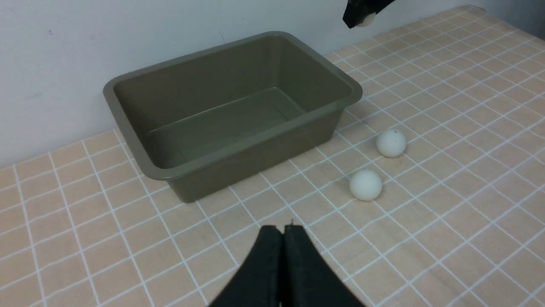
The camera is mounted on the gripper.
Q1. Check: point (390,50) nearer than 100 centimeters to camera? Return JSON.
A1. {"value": true}

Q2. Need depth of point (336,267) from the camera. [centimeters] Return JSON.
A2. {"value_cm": 43.5}

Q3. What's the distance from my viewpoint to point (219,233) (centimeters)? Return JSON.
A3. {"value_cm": 47.0}

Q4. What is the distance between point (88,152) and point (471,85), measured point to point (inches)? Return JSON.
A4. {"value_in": 26.1}

